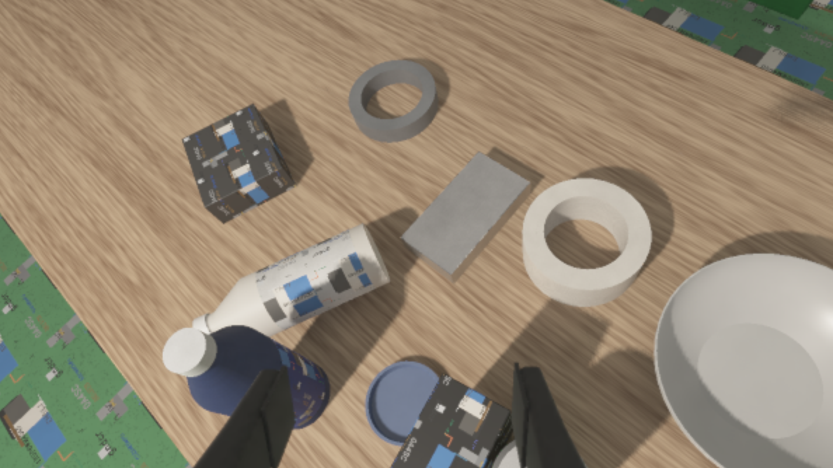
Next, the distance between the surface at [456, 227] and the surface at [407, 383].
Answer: 16 cm
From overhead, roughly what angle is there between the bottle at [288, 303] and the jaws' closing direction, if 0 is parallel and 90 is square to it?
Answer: 23°
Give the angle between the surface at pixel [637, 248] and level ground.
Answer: 0°
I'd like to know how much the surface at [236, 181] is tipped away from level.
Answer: 1°
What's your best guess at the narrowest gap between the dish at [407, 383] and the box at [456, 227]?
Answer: 9 cm
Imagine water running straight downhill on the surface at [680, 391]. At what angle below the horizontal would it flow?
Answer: 37°
